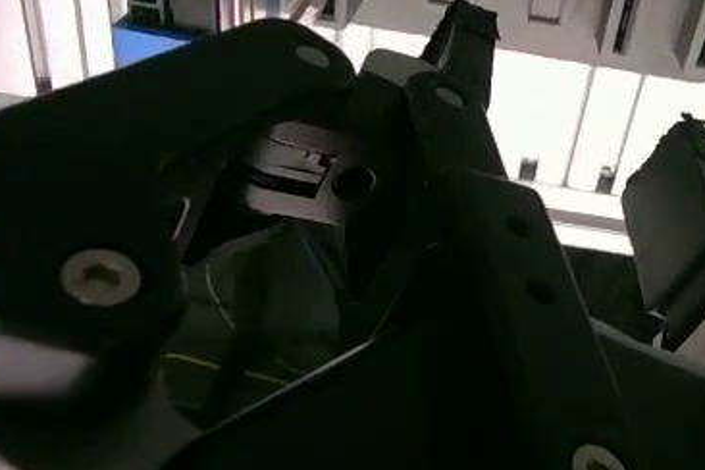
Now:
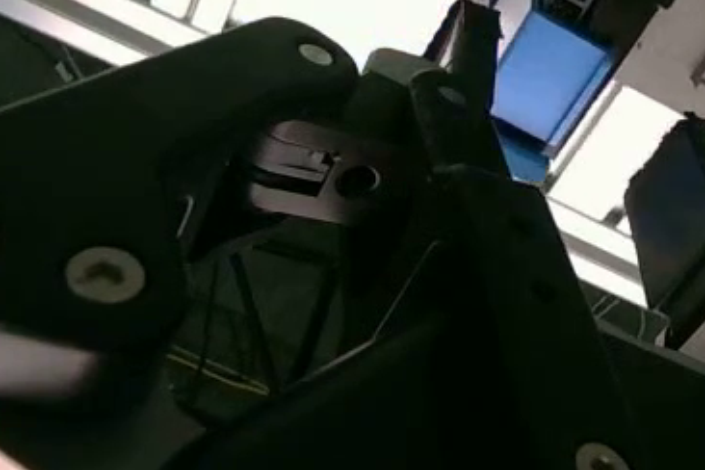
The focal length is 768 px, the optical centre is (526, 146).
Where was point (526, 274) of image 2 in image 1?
on the gripper
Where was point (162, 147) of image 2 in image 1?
on the gripper
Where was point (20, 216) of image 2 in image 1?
on the gripper
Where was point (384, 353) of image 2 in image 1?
on the gripper
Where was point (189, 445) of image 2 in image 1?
on the gripper
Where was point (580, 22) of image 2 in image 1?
[165, 22]
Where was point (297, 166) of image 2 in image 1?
on the gripper
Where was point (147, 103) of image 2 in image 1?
on the gripper
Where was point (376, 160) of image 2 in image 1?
on the gripper
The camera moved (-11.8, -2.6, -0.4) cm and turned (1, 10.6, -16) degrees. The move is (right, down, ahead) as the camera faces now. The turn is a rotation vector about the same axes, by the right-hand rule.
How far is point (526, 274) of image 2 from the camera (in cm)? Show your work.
Match in image 1: it moves with the camera, so can't triangulate
Estimated depth ≈ 8.1 cm
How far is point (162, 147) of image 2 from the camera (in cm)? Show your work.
Match in image 1: it moves with the camera, so can't triangulate
Estimated depth ≈ 7.7 cm
